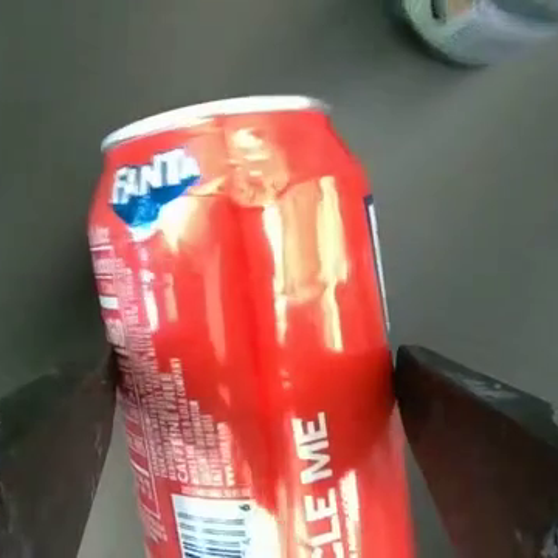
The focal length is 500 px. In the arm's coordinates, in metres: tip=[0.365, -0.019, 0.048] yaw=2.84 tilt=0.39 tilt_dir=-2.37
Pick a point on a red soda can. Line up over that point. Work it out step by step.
Red soda can: pixel (237, 310)
Going straight down, the gripper lands at: (256, 367)
Offset right in the picture ≈ -0.009 m
Offset up in the picture ≈ 0.015 m
Picture right, in the arm's axes = (cos(yaw), sin(yaw)) = (cos(2.84), sin(2.84)) = (-0.955, 0.297)
Picture up, in the arm's axes = (-sin(yaw), cos(yaw)) = (-0.297, -0.955)
Move = offset right · picture right + offset up · picture up = -0.009 · (-0.955, 0.297) + 0.015 · (-0.297, -0.955) = (0.004, -0.017) m
Goal = tip + move = (0.365, -0.019) + (0.004, -0.017) = (0.369, -0.036) m
Length of the move = √(0.004² + (-0.017)²) = 0.017 m
Already lined up (within 0.02 m)? 0.017 < 0.02, so yes
